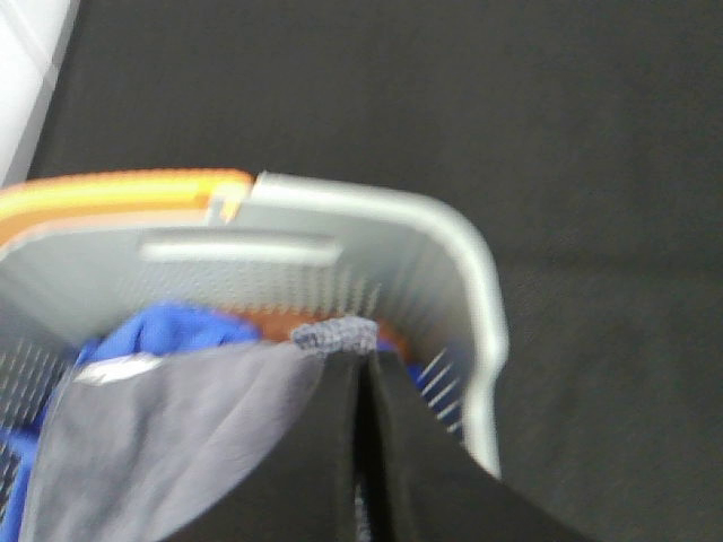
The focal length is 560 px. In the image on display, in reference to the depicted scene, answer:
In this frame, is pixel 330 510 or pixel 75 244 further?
pixel 75 244

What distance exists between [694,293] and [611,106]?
19.4cm

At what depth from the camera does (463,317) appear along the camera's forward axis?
290 mm

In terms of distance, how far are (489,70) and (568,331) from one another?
268 millimetres

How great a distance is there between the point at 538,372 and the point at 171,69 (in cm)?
43.3

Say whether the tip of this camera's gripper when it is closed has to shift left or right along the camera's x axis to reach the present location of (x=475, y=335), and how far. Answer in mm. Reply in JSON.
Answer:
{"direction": "right", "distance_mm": 58}

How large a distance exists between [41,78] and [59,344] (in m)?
0.289

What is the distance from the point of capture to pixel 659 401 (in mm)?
441

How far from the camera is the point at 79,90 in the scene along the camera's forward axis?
52.7 cm

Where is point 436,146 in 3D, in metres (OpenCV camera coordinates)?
(0.072, -0.094, 0.521)

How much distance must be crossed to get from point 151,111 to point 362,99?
0.646 ft

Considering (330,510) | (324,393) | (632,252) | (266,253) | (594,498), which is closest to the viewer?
(330,510)

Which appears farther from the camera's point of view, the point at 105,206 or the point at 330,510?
the point at 105,206

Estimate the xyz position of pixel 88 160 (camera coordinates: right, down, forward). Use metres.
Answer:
(-0.240, -0.076, 0.498)

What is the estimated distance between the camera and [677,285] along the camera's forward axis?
18.89 inches

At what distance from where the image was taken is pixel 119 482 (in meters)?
0.314

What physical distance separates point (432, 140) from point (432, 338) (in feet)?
0.782

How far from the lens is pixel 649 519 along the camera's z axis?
40.7 centimetres

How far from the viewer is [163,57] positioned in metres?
0.548

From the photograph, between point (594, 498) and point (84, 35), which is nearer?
point (594, 498)

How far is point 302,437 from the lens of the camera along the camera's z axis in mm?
83

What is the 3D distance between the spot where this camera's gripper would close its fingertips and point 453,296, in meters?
0.187

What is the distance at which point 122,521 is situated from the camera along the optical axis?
30.3 centimetres

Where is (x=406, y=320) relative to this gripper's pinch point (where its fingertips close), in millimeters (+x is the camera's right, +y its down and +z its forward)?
(32, 18, 257)

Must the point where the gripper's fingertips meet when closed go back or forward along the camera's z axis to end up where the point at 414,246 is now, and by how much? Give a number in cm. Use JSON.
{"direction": "forward", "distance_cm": 18.8}

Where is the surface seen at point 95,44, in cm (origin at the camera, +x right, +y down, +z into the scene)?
(-25.8, -19.7, 55.0)

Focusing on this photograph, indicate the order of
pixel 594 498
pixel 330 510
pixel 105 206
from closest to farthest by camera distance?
pixel 330 510 < pixel 105 206 < pixel 594 498
